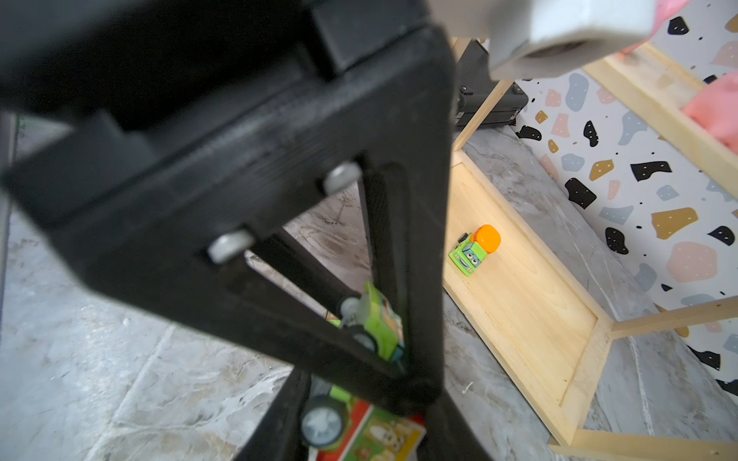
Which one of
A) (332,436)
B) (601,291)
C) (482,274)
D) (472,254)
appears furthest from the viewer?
(601,291)

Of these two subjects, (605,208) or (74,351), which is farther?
(605,208)

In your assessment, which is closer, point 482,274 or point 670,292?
point 482,274

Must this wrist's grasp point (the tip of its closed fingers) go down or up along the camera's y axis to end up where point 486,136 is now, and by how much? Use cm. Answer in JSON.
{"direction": "up", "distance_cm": 21.4}

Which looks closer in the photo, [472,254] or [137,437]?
[137,437]

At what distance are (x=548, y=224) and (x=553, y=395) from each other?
0.853 feet

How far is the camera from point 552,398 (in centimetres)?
24.5

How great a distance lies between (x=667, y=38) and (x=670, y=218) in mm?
250

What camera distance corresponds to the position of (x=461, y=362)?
0.257 metres

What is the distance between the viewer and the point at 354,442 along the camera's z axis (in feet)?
0.238

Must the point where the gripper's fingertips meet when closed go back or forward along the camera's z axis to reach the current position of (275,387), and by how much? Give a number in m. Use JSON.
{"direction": "forward", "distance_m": 0.103}

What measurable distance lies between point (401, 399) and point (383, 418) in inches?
0.41

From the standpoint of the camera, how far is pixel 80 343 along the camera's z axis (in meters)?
0.175

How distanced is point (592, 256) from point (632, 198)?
129 millimetres

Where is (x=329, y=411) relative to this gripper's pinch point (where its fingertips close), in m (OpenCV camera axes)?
(-0.010, -0.007, -0.028)

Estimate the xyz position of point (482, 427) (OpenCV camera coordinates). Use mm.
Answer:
(108, 168, 233)

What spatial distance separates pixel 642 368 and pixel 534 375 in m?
0.218

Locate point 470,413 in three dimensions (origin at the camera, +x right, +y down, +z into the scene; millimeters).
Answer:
(98, 157, 236)

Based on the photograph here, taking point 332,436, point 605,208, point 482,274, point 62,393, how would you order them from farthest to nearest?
1. point 605,208
2. point 482,274
3. point 62,393
4. point 332,436

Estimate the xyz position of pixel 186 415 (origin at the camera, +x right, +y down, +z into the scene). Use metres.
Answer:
(-0.119, 0.118, 0.175)

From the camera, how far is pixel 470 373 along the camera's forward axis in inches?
10.04

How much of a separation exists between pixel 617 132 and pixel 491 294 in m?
0.401

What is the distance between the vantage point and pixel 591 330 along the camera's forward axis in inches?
12.12

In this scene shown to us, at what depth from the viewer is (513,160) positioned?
1.584 feet

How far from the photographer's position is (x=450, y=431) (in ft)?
0.198

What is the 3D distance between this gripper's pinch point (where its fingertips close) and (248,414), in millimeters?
143

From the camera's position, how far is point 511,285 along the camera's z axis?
11.81 inches
